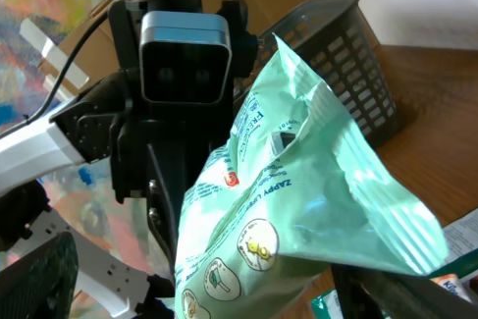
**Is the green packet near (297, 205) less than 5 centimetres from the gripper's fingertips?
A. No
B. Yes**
B.

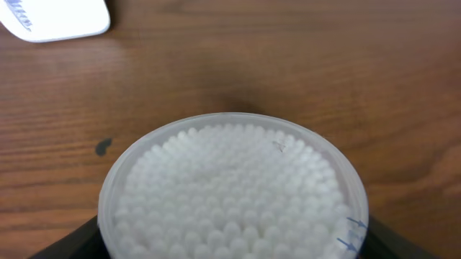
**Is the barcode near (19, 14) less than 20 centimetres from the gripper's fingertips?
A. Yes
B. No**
B.

